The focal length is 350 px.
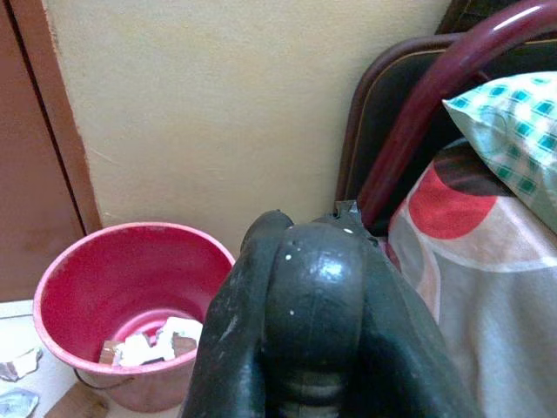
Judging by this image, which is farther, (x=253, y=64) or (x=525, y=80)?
(x=253, y=64)

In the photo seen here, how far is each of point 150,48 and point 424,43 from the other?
36.2cm

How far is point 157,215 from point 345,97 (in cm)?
40.3

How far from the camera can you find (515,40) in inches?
16.19

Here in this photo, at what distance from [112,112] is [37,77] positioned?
0.310 feet

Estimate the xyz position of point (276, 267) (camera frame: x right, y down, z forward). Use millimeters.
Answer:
(0, 11, 62)

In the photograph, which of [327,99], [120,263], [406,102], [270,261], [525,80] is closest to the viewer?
[270,261]

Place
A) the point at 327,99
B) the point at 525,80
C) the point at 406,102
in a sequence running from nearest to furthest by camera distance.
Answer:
1. the point at 525,80
2. the point at 406,102
3. the point at 327,99

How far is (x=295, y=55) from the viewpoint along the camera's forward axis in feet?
1.63

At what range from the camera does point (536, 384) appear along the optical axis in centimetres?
34.5

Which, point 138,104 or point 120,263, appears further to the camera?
point 120,263

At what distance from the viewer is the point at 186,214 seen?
0.68 meters

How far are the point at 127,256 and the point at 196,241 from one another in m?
0.13

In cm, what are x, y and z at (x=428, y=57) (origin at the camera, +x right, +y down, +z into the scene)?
(20.4, -19.7, 47.9)

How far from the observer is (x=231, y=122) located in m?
0.56

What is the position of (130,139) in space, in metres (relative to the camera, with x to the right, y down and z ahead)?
(-0.228, -0.098, 0.544)

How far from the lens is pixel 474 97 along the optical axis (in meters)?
0.41

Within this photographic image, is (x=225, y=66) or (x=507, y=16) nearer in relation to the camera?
(x=507, y=16)

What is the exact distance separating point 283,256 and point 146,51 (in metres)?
0.48

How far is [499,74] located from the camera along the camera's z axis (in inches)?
17.31

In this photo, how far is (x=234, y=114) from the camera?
54.6 centimetres

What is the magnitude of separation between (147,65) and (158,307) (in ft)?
1.70

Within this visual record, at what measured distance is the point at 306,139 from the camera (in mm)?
608
